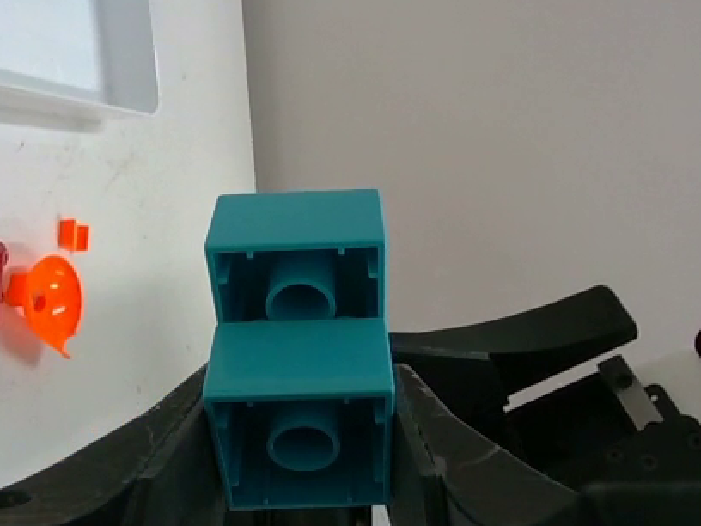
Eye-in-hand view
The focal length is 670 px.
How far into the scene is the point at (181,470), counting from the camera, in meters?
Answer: About 0.093 m.
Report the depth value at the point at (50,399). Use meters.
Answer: About 0.369 m.
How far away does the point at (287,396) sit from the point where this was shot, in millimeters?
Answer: About 112 mm.
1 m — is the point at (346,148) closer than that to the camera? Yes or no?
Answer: Yes.
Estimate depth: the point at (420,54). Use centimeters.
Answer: About 75.6 cm.
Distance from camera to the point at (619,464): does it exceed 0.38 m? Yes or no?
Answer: No.
